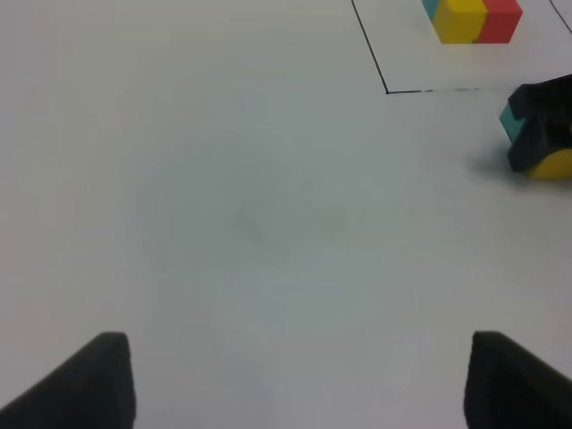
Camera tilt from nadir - 37 degrees
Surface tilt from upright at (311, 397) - 90 degrees
